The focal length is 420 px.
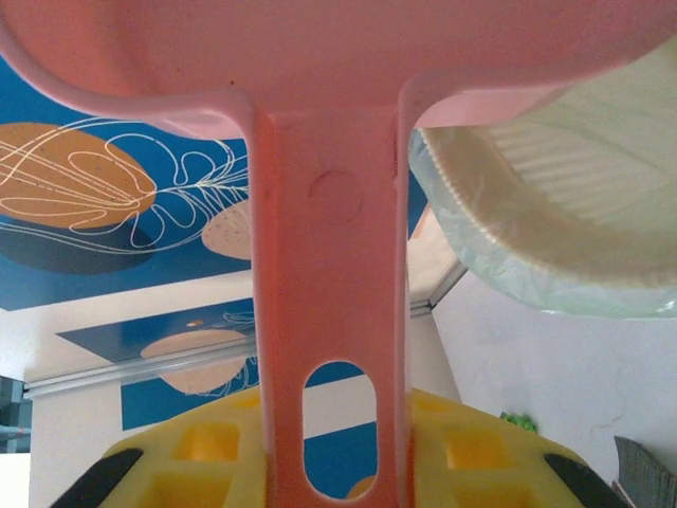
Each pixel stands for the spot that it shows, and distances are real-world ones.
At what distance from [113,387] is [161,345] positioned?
0.562ft

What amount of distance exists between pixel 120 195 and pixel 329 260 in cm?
41.8

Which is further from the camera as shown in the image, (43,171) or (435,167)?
(43,171)

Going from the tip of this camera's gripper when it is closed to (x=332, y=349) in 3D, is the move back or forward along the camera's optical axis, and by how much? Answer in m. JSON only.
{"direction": "back", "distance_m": 0.020}

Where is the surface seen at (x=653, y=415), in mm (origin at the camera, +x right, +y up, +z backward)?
(331, -169, -430)

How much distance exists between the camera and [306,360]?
0.243ft

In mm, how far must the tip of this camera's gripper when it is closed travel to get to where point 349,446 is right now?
914

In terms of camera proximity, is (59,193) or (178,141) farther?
(59,193)

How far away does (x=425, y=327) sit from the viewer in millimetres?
1045

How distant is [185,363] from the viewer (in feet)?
3.144

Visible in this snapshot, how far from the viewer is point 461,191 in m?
0.129

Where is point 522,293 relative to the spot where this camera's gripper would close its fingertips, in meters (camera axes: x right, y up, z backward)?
(0.045, 0.024, -0.009)

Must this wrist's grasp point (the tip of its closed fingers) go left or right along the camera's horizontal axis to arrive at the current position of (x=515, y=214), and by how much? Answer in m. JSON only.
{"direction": "right", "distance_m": 0.048}

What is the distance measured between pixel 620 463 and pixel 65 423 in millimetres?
1018

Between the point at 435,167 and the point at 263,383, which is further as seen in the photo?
the point at 435,167

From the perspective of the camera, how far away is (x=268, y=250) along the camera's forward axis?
0.071 meters

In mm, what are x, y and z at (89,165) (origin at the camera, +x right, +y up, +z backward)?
(-226, 81, -377)

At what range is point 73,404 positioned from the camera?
90.8 cm

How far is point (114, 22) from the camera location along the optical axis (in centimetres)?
9.9

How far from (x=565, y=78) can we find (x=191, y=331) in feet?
2.877

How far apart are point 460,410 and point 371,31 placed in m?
0.086

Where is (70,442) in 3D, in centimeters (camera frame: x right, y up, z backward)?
(-57.0, -40.5, -88.2)

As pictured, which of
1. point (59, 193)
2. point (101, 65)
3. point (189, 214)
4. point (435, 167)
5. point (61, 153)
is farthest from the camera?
point (189, 214)

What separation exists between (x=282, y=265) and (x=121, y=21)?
7.7 cm

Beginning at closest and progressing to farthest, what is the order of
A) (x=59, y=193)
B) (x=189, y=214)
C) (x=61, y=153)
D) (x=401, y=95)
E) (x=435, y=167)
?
(x=401, y=95) < (x=435, y=167) < (x=61, y=153) < (x=59, y=193) < (x=189, y=214)

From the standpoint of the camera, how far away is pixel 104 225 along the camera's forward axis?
463 millimetres

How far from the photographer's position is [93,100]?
0.217 feet
